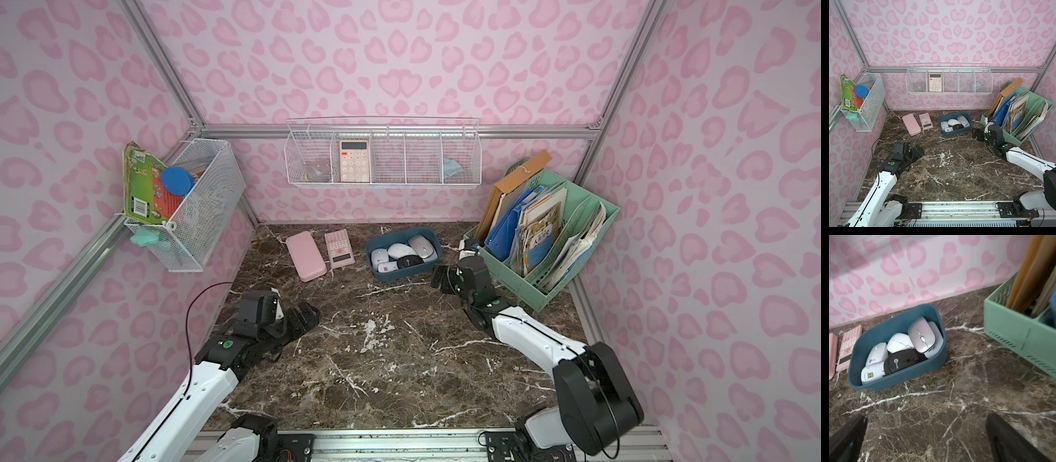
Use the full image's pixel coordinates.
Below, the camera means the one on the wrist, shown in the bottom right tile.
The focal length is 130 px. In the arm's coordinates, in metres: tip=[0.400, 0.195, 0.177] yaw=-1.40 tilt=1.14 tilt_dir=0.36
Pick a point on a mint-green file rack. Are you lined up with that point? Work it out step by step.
Mint-green file rack: pixel (1029, 345)
Going straight down, the gripper lands at: (960, 438)
Error right in the image ≈ 0.136 m
Error up in the image ≈ 0.114 m
Image right, in the arm's axes = (cos(yaw), sin(yaw)) = (cos(-1.40), sin(-1.40)) = (0.170, -0.985)
Image up, in the arm's axes = (-sin(yaw), cos(yaw)) = (0.985, 0.170)
Move = error right × image right + error up × image up = 0.136 × (0.170, -0.985) + 0.114 × (0.985, 0.170) = (0.135, -0.115) m
Target = tip + move = (0.400, 0.195) + (0.135, -0.115) = (0.535, 0.080) m
Distance to move = √(0.135² + (-0.115)²) = 0.177 m
Lined up (within 0.02 m)? 0.177 ≥ 0.02, so no
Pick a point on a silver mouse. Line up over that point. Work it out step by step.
Silver mouse: pixel (922, 335)
Going straight down, the gripper lands at: (960, 438)
Error right in the image ≈ -0.048 m
Error up in the image ≈ 0.184 m
Image right, in the arm's axes = (cos(yaw), sin(yaw)) = (cos(-1.40), sin(-1.40)) = (0.170, -0.985)
Image up, in the arm's axes = (-sin(yaw), cos(yaw)) = (0.985, 0.170)
Move = error right × image right + error up × image up = -0.048 × (0.170, -0.985) + 0.184 × (0.985, 0.170) = (0.173, 0.079) m
Target = tip + move = (0.400, 0.195) + (0.173, 0.079) = (0.573, 0.274) m
Distance to move = √(0.173² + 0.079²) = 0.190 m
Lined up already (within 0.02 m)? 0.190 ≥ 0.02, so no
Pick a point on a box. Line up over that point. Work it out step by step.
Box: pixel (901, 376)
Going straight down, the gripper lands at: (960, 438)
Error right in the image ≈ -0.097 m
Error up in the image ≈ 0.100 m
Image right, in the arm's axes = (cos(yaw), sin(yaw)) = (cos(-1.40), sin(-1.40)) = (0.170, -0.985)
Image up, in the arm's axes = (-sin(yaw), cos(yaw)) = (0.985, 0.170)
Move = error right × image right + error up × image up = -0.097 × (0.170, -0.985) + 0.100 × (0.985, 0.170) = (0.082, 0.113) m
Target = tip + move = (0.400, 0.195) + (0.082, 0.113) = (0.482, 0.308) m
Distance to move = √(0.082² + 0.113²) = 0.140 m
Lined up already (within 0.02 m)? 0.140 ≥ 0.02, so no
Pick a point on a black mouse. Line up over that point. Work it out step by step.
Black mouse: pixel (903, 360)
Going straight down, the gripper lands at: (960, 438)
Error right in the image ≈ -0.096 m
Error up in the image ≈ 0.133 m
Image right, in the arm's axes = (cos(yaw), sin(yaw)) = (cos(-1.40), sin(-1.40)) = (0.170, -0.985)
Image up, in the arm's axes = (-sin(yaw), cos(yaw)) = (0.985, 0.170)
Move = error right × image right + error up × image up = -0.096 × (0.170, -0.985) + 0.133 × (0.985, 0.170) = (0.115, 0.117) m
Target = tip + move = (0.400, 0.195) + (0.115, 0.117) = (0.515, 0.312) m
Distance to move = √(0.115² + 0.117²) = 0.164 m
Lined up already (within 0.02 m)? 0.164 ≥ 0.02, so no
